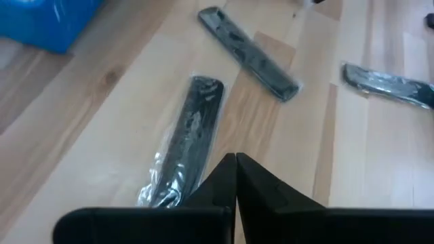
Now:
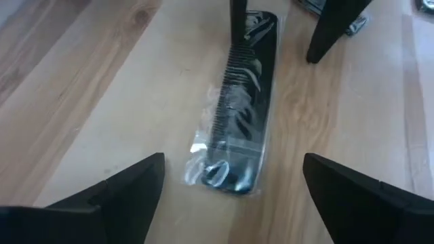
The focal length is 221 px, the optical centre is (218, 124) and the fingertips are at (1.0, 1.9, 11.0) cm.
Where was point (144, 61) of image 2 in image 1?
[109, 120]
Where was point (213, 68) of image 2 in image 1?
[165, 128]
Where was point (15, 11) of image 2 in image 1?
[5, 67]
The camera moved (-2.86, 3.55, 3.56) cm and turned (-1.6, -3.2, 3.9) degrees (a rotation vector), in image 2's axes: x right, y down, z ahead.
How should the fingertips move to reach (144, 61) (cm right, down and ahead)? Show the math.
Same point in image 1: (109, 120)
Lens distortion: small
Corrected for the turn = (109, 120) rotated by (1.6, 3.2, -3.9) degrees = (124, 121)
Disparity in y = 121 - 61 = 60 px
Pixels from centre = 121 - 124 = -3 px
Depth = (focal length × move down - pixels from centre × move ahead) / disparity = (221 × 3.55 - (-3) × 3.56) / 60 = (784.55 - (-10.68)) / 60 = 795.23 / 60 = 13.3 cm
Right of the camera = (x - centre x) × depth / focal length = (144 - 218) × 13.3 / 221 = -4.5 cm
Down from the camera = (y - centre y) × depth / focal length = (61 - 124) × 13.3 / 221 = -3.8 cm
Offset = (right, down, depth) - fingertips = (-4.5, -3.8, 13.3) - (1.0, 1.9, 11.0) = (-5.5, -5.7, 2.3) cm
If I closed now, would that point be between the fingertips? no
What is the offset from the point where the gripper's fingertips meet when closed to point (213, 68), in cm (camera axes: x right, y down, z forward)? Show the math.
Same point in image 1: (165, 128)
Lens distortion: small
Corrected for the turn = (165, 128) rotated by (1.6, 3.2, -3.9) degrees = (178, 125)
Disparity in y = 125 - 68 = 57 px
Pixels from centre = 125 - 124 = 1 px
Depth = (focal length × move down - pixels from centre × move ahead) / disparity = (221 × 3.55 - 1 × 3.56) / 57 = (784.55 - 3.56) / 57 = 780.99 / 57 = 13.7 cm
Right of the camera = (x - centre x) × depth / focal length = (213 - 218) × 13.7 / 221 = -0.3 cm
Down from the camera = (y - centre y) × depth / focal length = (68 - 124) × 13.7 / 221 = -3.5 cm
Offset = (right, down, depth) - fingertips = (-0.3, -3.5, 13.7) - (1.0, 1.9, 11.0) = (-1.3, -5.4, 2.7) cm
If I closed now, would that point be between the fingertips? no
